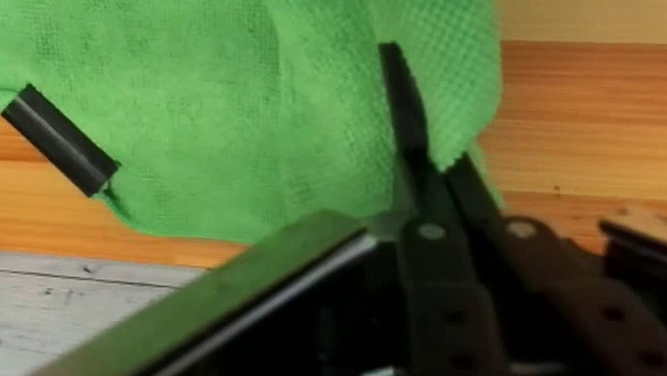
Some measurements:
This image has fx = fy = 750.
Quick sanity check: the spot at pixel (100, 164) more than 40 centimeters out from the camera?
No.

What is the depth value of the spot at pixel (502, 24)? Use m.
I'd estimate 0.245 meters.

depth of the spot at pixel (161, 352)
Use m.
It's about 0.092 meters away.

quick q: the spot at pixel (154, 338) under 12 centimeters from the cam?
Yes.

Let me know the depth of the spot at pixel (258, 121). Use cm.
Its depth is about 25.5 centimeters.

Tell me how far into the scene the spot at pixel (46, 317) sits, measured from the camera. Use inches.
I'd say 12.3 inches.

